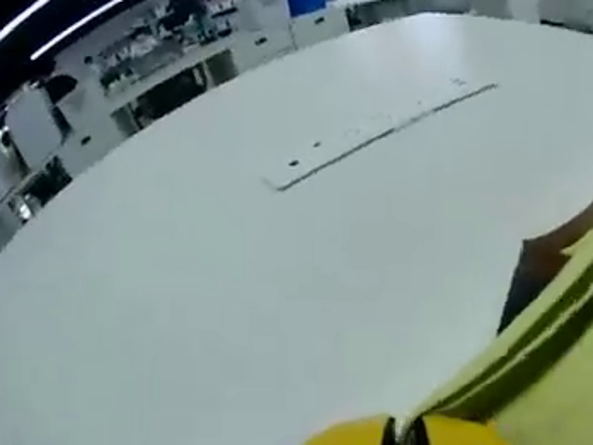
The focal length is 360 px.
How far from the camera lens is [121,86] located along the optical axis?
13.028ft

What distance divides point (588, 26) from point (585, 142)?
2942 mm

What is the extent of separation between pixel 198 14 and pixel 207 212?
20.647 ft

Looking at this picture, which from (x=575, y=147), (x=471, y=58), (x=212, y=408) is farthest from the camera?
(x=471, y=58)

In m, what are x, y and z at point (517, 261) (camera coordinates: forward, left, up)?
(0.170, -0.120, -0.020)

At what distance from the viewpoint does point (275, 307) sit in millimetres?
213

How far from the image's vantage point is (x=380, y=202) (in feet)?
0.83

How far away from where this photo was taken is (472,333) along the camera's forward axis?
15.0 centimetres

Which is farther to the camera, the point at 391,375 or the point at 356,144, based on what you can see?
the point at 356,144

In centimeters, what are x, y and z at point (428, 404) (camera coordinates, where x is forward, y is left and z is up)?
(11.1, -4.5, -6.6)

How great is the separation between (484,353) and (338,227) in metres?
0.14

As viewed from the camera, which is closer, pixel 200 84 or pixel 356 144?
pixel 356 144

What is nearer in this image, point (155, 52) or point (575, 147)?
point (575, 147)

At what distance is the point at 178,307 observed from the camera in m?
0.25

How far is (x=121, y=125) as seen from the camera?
2045 mm

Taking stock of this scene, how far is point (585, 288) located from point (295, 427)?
0.15 metres

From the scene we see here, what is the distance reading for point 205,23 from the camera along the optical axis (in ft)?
17.21

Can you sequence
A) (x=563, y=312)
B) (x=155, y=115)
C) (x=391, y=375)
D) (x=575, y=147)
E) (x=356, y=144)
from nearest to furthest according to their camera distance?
(x=563, y=312), (x=391, y=375), (x=575, y=147), (x=356, y=144), (x=155, y=115)

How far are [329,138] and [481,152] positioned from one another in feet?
0.51

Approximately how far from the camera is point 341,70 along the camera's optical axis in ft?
1.89

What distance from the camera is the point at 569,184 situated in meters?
0.20

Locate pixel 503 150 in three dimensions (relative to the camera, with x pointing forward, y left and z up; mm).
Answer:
(254, -164, 64)

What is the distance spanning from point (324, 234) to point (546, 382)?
0.17 metres
